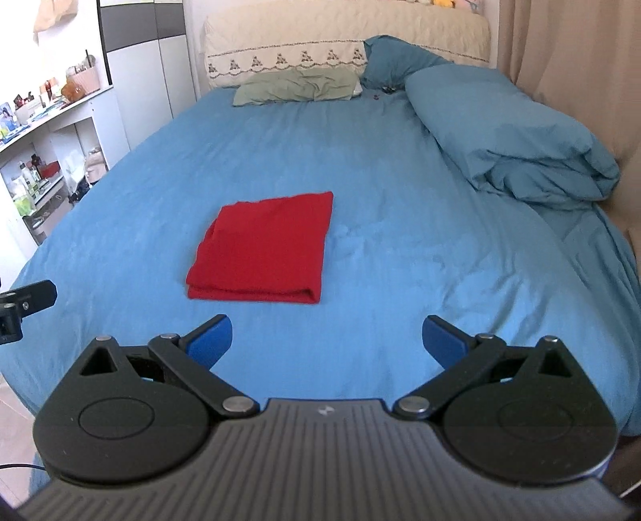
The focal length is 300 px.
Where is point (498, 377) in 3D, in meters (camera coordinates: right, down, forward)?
(0.053, 0.037, 0.076)

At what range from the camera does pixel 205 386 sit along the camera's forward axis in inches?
2.56

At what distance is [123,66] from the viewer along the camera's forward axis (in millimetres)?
980

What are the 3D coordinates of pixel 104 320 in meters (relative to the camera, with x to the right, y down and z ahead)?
(-0.415, 0.117, 0.442)

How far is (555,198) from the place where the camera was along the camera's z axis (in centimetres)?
57.8

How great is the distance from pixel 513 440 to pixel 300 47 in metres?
1.891

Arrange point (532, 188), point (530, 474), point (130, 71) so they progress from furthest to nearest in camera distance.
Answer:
1. point (130, 71)
2. point (532, 188)
3. point (530, 474)

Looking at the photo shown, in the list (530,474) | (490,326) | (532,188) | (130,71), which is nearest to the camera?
(530,474)

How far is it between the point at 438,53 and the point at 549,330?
5.524 ft

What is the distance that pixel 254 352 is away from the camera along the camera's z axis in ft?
1.355

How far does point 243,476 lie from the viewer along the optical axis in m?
0.039

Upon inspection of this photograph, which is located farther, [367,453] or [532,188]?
[532,188]

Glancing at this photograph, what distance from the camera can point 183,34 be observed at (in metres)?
1.424

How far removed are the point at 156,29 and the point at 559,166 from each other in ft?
6.530

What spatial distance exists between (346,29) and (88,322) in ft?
5.965

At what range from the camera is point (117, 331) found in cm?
42.6

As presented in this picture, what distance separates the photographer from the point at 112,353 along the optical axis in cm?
7.1

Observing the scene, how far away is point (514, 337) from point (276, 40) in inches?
72.56

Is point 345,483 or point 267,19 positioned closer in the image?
point 345,483

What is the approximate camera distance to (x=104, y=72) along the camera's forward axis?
0.876m

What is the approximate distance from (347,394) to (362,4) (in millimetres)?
1904

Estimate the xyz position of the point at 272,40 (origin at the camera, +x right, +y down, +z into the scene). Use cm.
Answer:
(-31.2, -129.3, 141.8)
